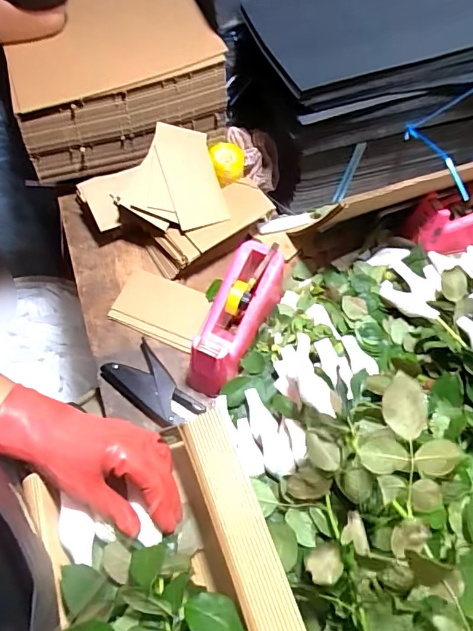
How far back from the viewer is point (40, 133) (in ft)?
2.344

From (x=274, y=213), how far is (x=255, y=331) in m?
0.238

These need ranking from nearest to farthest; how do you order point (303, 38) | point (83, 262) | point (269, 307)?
point (269, 307) < point (83, 262) < point (303, 38)

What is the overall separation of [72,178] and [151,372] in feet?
1.211

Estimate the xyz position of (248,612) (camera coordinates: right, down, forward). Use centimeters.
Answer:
(1.0, 24.3, 37.1)

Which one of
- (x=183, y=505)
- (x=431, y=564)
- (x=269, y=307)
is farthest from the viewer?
(x=269, y=307)

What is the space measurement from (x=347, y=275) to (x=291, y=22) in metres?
0.455

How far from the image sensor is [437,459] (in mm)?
403

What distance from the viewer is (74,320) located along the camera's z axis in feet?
3.804

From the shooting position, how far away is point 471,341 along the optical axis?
62.8 centimetres

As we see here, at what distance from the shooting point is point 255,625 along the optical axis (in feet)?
1.200

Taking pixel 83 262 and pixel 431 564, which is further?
pixel 83 262

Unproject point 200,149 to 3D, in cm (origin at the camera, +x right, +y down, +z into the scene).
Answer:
(-5.7, -26.4, 72.2)

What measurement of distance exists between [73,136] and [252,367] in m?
0.460

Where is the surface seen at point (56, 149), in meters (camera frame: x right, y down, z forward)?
(-0.291, -0.268, 0.733)

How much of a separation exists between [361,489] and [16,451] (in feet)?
1.130

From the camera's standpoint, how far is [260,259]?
0.637 meters

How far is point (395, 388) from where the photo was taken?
413mm

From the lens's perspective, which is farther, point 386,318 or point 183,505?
point 386,318

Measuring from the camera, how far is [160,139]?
0.730 metres

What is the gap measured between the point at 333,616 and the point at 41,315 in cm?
99.8

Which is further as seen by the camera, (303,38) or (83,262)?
(303,38)

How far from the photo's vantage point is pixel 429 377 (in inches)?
24.75
